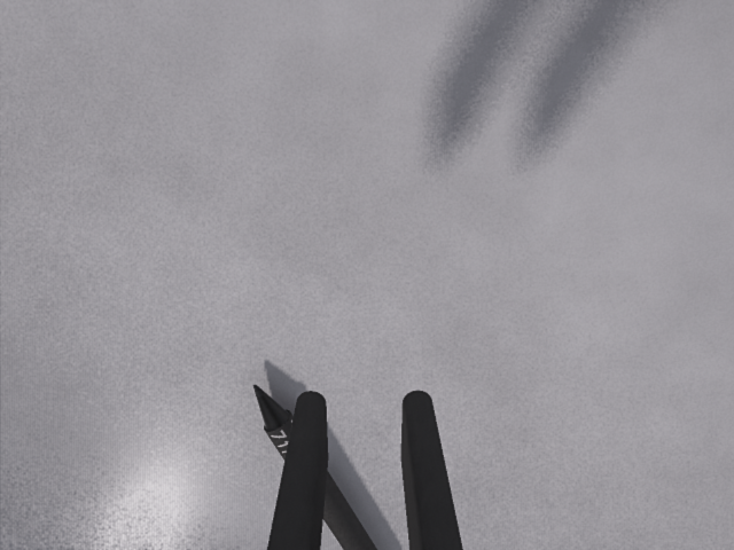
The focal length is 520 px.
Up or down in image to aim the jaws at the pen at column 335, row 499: down
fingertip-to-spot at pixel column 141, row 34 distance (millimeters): 124
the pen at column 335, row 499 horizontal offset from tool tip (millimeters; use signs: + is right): -11
